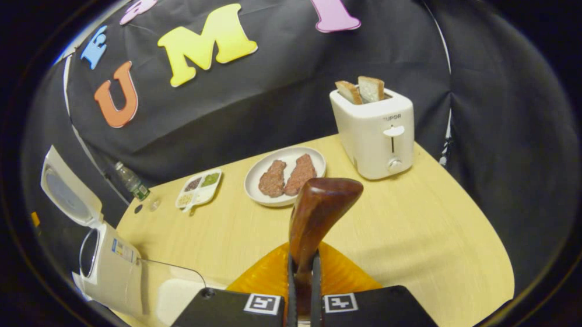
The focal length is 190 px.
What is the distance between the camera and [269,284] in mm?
83

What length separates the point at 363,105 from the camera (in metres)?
0.290

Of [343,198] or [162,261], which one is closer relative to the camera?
[343,198]

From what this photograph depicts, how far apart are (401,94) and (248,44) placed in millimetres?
597

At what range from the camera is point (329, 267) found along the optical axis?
98 millimetres

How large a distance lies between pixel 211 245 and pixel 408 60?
35.72 inches

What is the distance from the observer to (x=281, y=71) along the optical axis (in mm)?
565

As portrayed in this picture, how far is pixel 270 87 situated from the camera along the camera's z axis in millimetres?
593

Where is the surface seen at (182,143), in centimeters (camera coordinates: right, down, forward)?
(-44.5, -9.8, 67.3)

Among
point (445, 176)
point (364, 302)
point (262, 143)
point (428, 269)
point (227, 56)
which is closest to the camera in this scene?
point (364, 302)

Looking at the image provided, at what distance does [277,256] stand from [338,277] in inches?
1.88

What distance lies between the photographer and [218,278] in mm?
259

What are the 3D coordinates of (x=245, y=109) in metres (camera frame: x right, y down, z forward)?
(-0.161, -0.219, 0.629)

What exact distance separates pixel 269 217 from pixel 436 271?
322 millimetres

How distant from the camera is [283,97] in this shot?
0.614 m

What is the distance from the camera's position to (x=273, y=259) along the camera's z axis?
11.2 centimetres

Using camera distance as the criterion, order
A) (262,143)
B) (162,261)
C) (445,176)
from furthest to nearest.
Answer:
(262,143)
(162,261)
(445,176)

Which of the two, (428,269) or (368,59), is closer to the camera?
(428,269)

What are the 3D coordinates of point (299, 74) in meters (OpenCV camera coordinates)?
(0.025, -0.344, 0.572)

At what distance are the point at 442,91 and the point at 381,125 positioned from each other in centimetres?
63.8

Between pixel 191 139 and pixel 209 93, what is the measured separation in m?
0.215

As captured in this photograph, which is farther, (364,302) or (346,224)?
(346,224)

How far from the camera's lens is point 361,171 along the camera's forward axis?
0.358 meters
